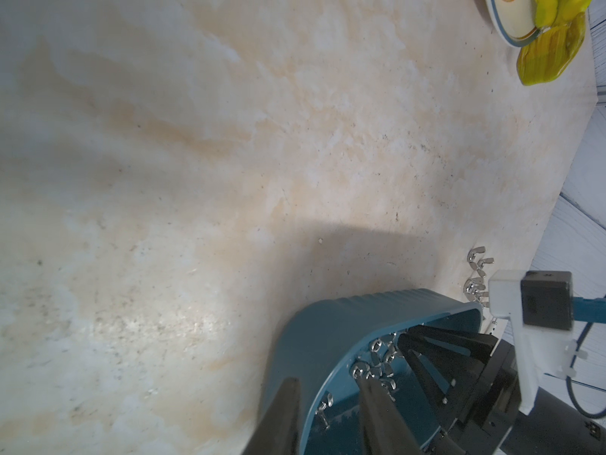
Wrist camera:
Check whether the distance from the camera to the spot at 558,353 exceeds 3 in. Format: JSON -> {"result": true}
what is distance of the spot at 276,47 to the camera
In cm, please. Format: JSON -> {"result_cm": 14}
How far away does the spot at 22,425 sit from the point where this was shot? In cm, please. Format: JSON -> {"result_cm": 12}
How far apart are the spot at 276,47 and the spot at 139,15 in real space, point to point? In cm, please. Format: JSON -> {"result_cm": 6}
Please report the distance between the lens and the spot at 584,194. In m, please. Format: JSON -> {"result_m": 0.55}
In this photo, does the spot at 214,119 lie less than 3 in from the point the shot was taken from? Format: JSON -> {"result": false}
